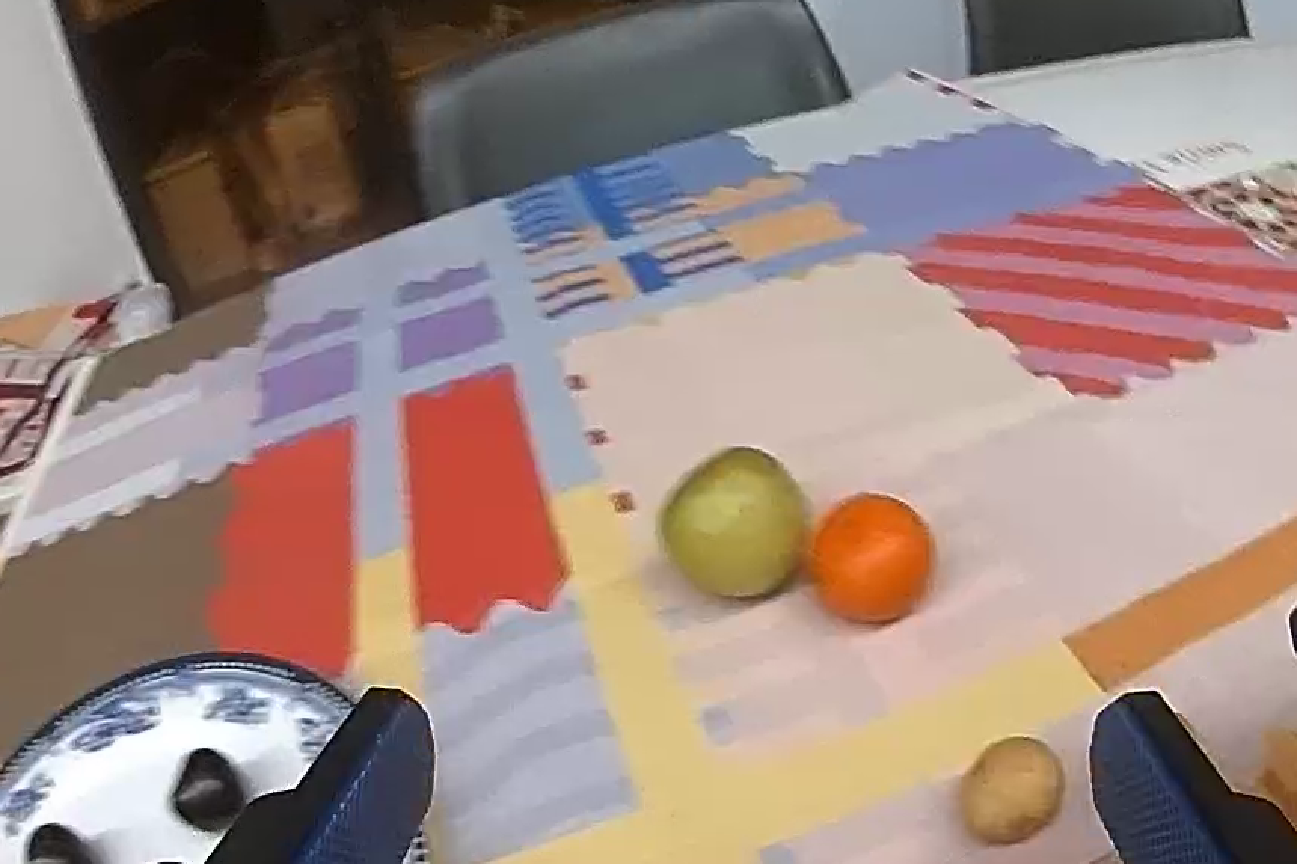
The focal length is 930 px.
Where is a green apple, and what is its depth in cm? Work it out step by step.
Pixel: (735, 523)
Edge pixels: (687, 474), (790, 577)
Span in pixels = √((790 - 687)² + (577 - 474)²) = 146 px
True span ≈ 4.7 cm
Depth = focal length · true span / span in pixels = 930 · 4.7 / 146 = 29.9 cm
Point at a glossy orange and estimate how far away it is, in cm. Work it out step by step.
Pixel: (867, 558)
Edge pixels: (854, 619), (885, 495)
Span in pixels = √((885 - 854)² + (619 - 495)²) = 128 px
True span ≈ 4.1 cm
Depth = focal length · true span / span in pixels = 930 · 4.1 / 128 = 29.8 cm
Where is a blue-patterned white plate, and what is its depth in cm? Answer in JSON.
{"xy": [97, 769], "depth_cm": 26.9}
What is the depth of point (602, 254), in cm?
56.5
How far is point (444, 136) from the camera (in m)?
0.692
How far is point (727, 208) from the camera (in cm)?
59.2
